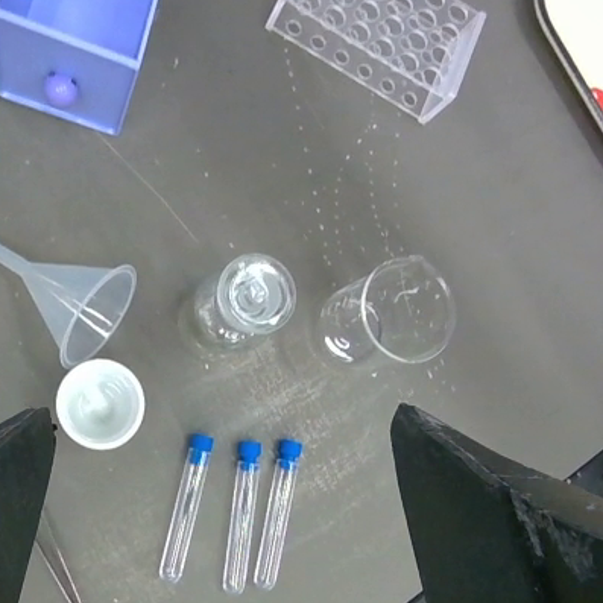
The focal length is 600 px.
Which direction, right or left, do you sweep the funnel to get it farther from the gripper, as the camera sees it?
Left.
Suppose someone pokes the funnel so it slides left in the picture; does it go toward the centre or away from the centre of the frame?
Away from the centre.
